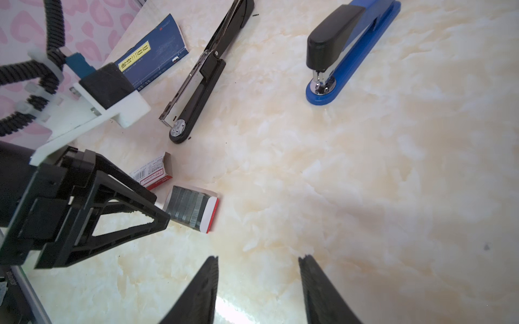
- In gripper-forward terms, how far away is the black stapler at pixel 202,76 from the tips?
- 25.3 cm
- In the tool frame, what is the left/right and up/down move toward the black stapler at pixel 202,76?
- left 8.4 cm / up 7.3 cm
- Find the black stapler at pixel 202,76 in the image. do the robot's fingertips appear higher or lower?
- lower
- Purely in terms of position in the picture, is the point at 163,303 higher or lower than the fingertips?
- lower
